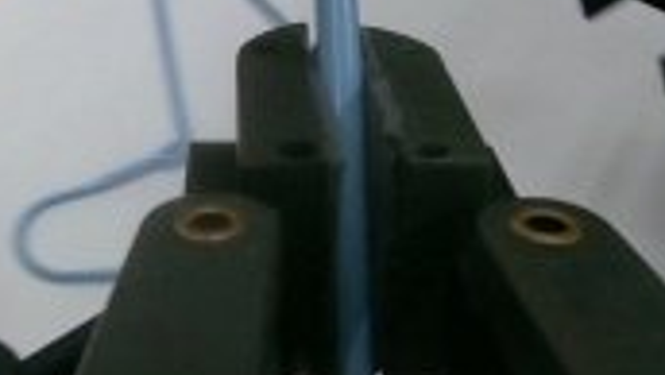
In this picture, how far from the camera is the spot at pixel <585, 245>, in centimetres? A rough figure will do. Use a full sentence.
From the viewpoint of this photo, the spot at pixel <585, 245> is 8 centimetres away.
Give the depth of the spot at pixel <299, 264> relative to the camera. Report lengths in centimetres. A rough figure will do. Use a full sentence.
The spot at pixel <299, 264> lies at roughly 9 centimetres from the camera.
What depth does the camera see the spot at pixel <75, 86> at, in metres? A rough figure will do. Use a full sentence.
The spot at pixel <75, 86> lies at roughly 0.43 metres from the camera.
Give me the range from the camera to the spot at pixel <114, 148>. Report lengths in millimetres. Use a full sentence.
From the viewpoint of this photo, the spot at pixel <114, 148> is 410 millimetres away.
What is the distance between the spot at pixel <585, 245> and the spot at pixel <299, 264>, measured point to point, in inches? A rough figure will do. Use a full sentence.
A string stretched from the spot at pixel <585, 245> to the spot at pixel <299, 264> would measure 1 inch.
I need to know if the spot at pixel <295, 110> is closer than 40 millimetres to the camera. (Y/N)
N
